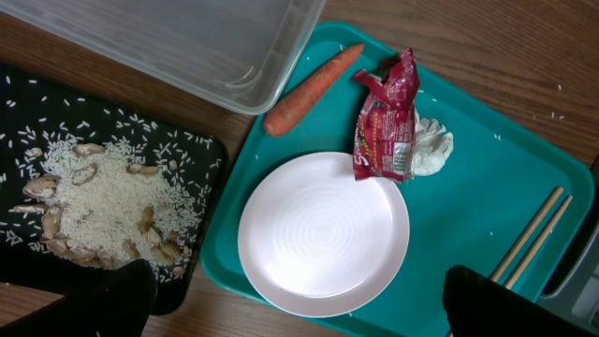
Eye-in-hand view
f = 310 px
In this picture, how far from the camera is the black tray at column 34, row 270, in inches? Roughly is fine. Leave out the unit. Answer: 12
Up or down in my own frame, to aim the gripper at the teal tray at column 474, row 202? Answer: down
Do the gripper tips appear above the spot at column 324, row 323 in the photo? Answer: yes
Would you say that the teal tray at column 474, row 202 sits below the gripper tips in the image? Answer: no
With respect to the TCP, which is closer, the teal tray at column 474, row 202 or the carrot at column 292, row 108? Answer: carrot
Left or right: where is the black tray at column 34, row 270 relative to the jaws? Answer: left
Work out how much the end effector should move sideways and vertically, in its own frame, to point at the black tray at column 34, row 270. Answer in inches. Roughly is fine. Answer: 10 to the left, then 6 down
